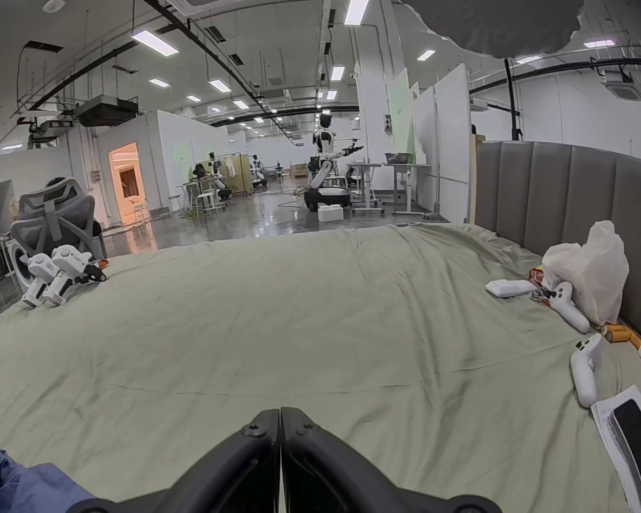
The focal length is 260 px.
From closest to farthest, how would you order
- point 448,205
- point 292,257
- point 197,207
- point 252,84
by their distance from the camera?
point 292,257 < point 448,205 < point 197,207 < point 252,84

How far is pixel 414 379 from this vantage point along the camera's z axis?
291 millimetres

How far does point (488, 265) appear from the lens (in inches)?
23.68

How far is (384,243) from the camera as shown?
0.81 m

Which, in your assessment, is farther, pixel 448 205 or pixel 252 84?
pixel 252 84

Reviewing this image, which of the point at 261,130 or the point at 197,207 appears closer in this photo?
the point at 197,207

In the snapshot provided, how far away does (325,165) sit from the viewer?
3.94 meters

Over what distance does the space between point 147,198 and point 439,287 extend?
7193mm

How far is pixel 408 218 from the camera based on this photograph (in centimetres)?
343.1

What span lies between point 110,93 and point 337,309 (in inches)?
314.27

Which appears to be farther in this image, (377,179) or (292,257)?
(377,179)

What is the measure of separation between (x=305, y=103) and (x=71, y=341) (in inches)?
305.27

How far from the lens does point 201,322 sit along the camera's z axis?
43.2 centimetres

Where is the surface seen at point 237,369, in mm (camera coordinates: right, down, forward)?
(-111, 151, 319)

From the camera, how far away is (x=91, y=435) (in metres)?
0.18

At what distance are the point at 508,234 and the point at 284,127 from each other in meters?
6.83

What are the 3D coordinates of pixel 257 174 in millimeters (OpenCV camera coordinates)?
(-1593, -2187, 6593)

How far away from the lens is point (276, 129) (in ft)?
21.50

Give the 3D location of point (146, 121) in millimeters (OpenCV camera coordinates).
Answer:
(-4279, -3697, 5294)

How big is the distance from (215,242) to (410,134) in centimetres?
335.2

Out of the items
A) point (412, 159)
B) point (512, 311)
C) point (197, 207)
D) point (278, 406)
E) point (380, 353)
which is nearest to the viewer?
point (278, 406)

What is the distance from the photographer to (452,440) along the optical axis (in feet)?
0.67

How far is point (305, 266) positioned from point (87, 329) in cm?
55.2
